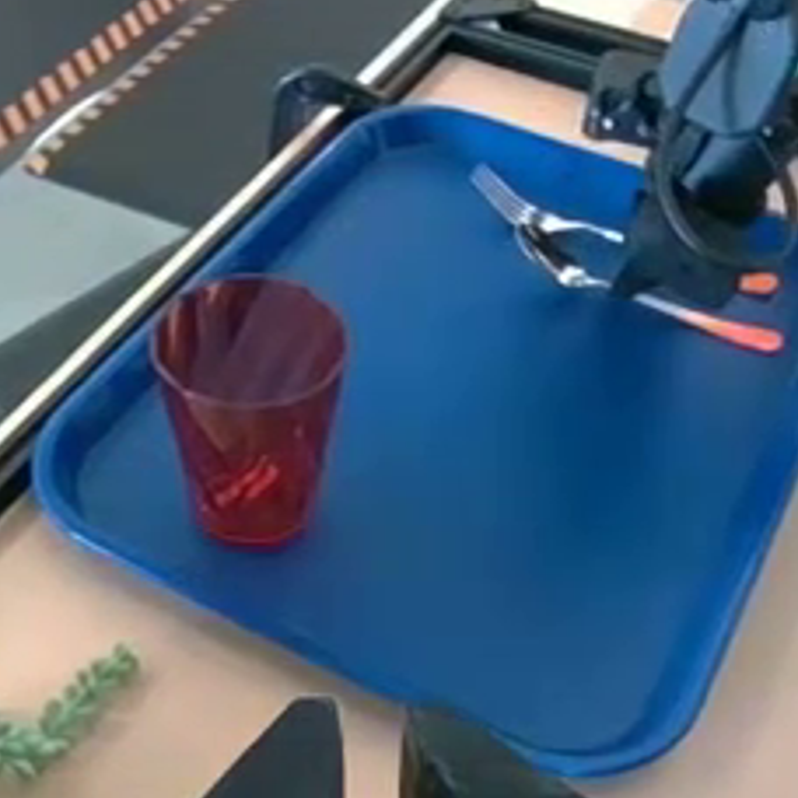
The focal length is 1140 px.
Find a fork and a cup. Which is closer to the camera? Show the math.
Fork: pixel (533, 222), depth ≈ 76.4 cm
Cup: pixel (246, 344), depth ≈ 55.9 cm
Comparison: 55.9 < 76.4
Answer: cup
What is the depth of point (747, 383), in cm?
68.0
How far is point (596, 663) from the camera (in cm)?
55.0
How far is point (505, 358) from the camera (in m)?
0.69
